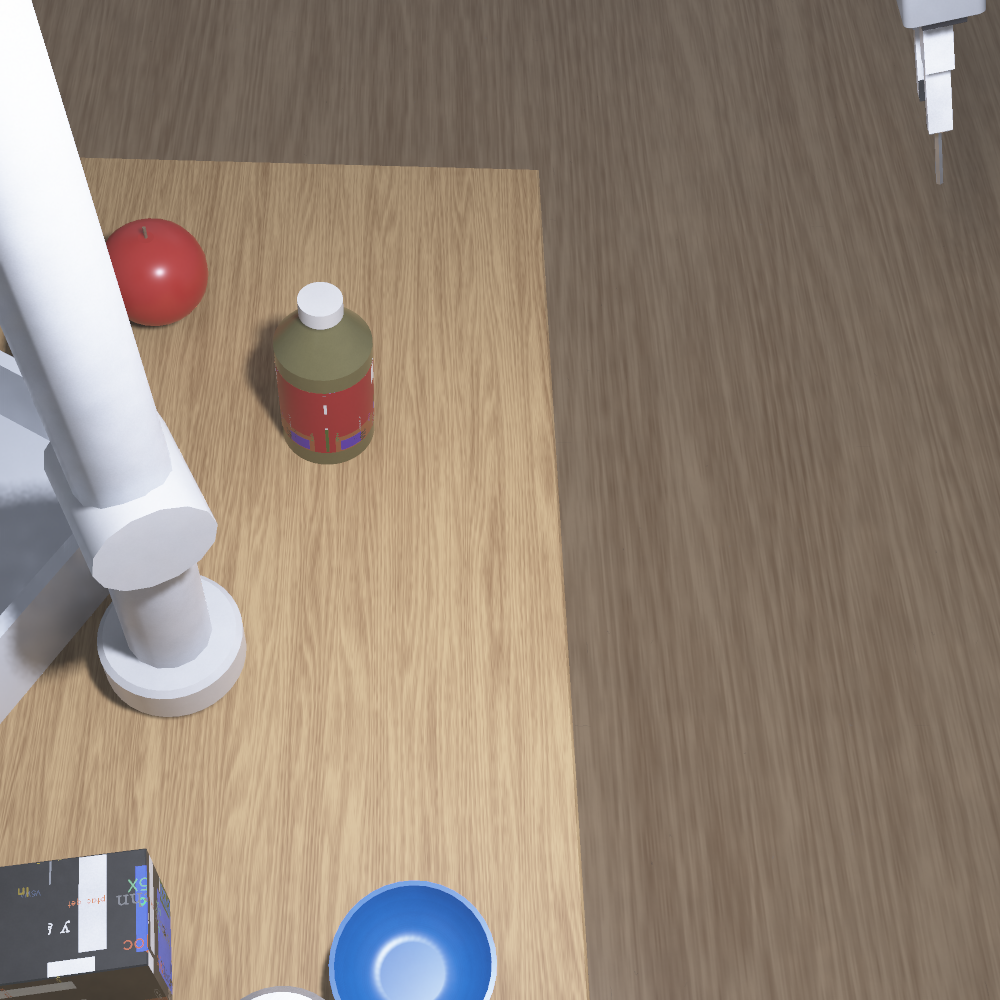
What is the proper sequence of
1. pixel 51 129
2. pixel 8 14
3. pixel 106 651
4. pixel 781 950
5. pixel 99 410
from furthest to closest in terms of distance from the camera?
pixel 781 950 → pixel 106 651 → pixel 99 410 → pixel 51 129 → pixel 8 14

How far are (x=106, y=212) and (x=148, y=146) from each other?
3.103 ft

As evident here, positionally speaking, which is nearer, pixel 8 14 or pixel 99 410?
pixel 8 14

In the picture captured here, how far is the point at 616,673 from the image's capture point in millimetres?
1601

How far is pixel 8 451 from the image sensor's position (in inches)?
39.24

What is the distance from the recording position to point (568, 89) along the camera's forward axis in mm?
2141

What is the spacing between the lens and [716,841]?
1.499 metres

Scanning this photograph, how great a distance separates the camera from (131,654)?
34.69 inches

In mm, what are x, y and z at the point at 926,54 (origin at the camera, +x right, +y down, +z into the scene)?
(247, -258, 802)

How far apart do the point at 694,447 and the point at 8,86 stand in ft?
4.470

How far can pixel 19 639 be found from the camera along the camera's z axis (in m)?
0.860

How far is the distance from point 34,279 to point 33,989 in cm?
38.2

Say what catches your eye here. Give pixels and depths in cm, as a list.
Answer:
- bottle (325, 377): 92.8 cm

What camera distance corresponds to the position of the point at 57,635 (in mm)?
903

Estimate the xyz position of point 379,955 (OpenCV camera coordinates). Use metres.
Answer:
(-0.071, 0.269, 0.819)

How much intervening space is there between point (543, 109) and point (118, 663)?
1.452 m

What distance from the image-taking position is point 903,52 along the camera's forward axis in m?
2.240

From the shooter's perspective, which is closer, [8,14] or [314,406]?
[8,14]
